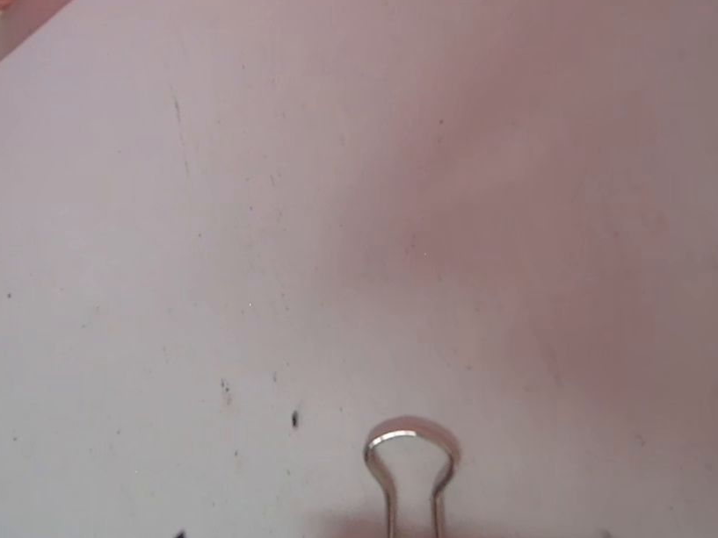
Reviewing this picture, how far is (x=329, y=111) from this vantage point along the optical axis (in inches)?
6.06

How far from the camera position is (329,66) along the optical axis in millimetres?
155

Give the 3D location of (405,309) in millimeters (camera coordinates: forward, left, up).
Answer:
(142, -10, -9)

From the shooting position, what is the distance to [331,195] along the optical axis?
0.498ft

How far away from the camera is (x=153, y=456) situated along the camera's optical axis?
170mm

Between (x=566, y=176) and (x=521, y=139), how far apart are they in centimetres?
1.2

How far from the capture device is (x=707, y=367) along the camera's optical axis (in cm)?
11.7

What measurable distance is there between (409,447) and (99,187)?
0.126 meters

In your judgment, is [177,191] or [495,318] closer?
[495,318]

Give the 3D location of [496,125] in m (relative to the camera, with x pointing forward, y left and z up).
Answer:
(0.136, -0.030, 0.031)

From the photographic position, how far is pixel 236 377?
0.524ft

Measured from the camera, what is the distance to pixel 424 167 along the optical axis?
0.142m

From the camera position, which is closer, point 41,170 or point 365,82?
point 365,82

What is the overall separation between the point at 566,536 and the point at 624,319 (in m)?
0.043

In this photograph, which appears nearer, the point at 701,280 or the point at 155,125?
the point at 701,280

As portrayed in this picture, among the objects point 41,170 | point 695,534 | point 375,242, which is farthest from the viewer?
point 41,170

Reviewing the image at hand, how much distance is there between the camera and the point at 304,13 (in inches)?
6.28

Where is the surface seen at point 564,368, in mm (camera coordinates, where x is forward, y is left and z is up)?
(127, -42, -19)

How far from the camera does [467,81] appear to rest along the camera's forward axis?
0.139 metres

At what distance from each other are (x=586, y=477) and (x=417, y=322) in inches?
1.78

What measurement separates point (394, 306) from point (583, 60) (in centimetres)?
6.5

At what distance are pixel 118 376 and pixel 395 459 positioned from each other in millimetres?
92

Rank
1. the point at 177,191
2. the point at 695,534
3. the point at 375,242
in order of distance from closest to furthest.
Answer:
the point at 695,534 → the point at 375,242 → the point at 177,191
